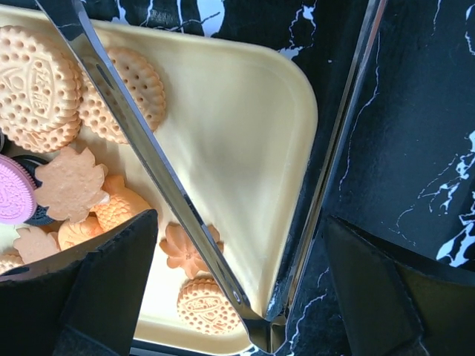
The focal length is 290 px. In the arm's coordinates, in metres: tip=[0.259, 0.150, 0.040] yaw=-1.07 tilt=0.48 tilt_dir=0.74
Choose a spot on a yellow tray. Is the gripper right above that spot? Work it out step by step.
Yellow tray: at (236, 135)
Going straight down, the gripper lands at: (243, 195)
Offset right in the picture ≈ -0.003 m
Offset up in the picture ≈ 0.037 m
Picture right, in the arm's axes = (cos(yaw), sin(yaw)) = (cos(-1.07), sin(-1.07)) = (0.480, -0.877)
Picture up, in the arm's axes = (-sin(yaw), cos(yaw)) = (0.877, 0.480)
Move = offset right · picture right + offset up · picture up = -0.003 · (0.480, -0.877) + 0.037 · (0.877, 0.480) = (0.031, 0.020) m
New position = tip + move = (0.259, 0.150) + (0.031, 0.020) = (0.290, 0.170) m
Distance to move = √(0.031² + 0.020²) = 0.037 m
Lined up (within 0.02 m)? 0.037 ≥ 0.02, so no
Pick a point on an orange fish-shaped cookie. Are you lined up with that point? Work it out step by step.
Orange fish-shaped cookie: at (126, 204)
Going straight down, the gripper lands at: (243, 195)
Offset right in the picture ≈ -0.065 m
Offset up in the picture ≈ -0.001 m
Picture right, in the arm's axes = (cos(yaw), sin(yaw)) = (cos(-1.07), sin(-1.07)) = (0.480, -0.877)
Picture up, in the arm's axes = (-sin(yaw), cos(yaw)) = (0.877, 0.480)
Move = offset right · picture right + offset up · picture up = -0.065 · (0.480, -0.877) + (-0.001) · (0.877, 0.480) = (-0.032, 0.057) m
New position = tip + move = (0.259, 0.150) + (-0.032, 0.057) = (0.227, 0.207) m
Distance to move = √((-0.032)² + 0.057²) = 0.065 m
Lined up (within 0.02 m)? 0.065 ≥ 0.02, so no
